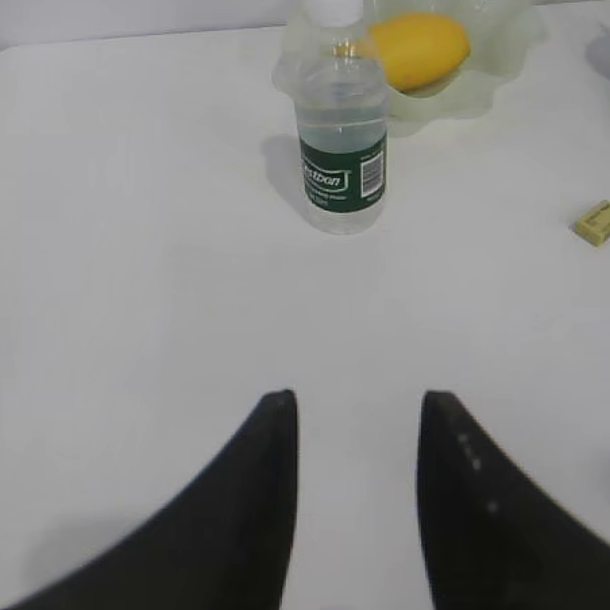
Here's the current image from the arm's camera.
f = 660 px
Input: How far does the bottle at pixel (x=342, y=124) sit to either side of the jaws, in meters? Number only. Count right as positive.
Output: -0.004
Input: camera to the bottle at pixel (x=342, y=124) distance pls
I need it in meters. Number only.
Output: 0.401
